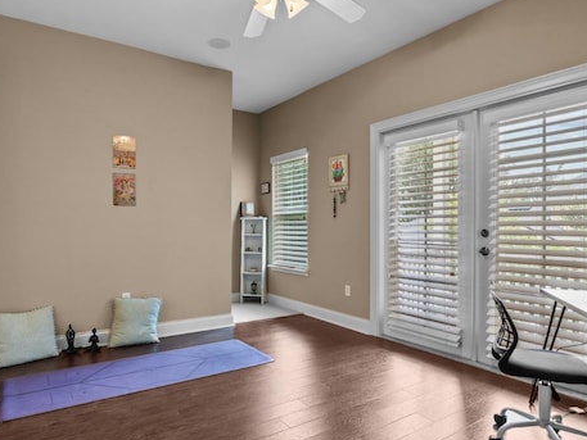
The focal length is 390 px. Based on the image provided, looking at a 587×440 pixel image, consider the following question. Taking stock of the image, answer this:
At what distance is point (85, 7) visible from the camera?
3116 millimetres

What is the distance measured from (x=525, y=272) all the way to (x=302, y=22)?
2710mm

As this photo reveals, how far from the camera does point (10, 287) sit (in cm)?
322

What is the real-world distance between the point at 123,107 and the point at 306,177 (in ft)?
7.91

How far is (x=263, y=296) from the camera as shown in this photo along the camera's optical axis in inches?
231

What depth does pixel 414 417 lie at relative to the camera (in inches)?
95.3

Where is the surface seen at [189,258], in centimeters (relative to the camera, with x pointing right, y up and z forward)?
(-114, -42, 423)

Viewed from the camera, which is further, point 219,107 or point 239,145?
point 239,145

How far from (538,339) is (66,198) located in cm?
406

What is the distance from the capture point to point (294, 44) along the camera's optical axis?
151 inches

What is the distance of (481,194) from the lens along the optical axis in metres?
3.33

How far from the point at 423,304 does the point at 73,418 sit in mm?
3003

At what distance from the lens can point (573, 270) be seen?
2804 millimetres

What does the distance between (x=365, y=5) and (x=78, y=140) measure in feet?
9.13

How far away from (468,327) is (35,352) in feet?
12.0

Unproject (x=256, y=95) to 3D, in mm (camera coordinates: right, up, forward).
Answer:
(-517, 1695, 5334)

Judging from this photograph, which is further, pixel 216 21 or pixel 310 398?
pixel 216 21

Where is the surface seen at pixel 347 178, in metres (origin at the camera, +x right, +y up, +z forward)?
(0.61, 0.47, 4.52)

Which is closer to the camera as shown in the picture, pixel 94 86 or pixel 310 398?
pixel 310 398

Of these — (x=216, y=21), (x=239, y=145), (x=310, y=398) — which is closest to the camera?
(x=310, y=398)

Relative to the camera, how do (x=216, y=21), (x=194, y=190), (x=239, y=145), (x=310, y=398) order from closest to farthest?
(x=310, y=398) → (x=216, y=21) → (x=194, y=190) → (x=239, y=145)

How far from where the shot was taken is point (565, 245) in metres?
2.81

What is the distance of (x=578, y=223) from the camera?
2.77 meters
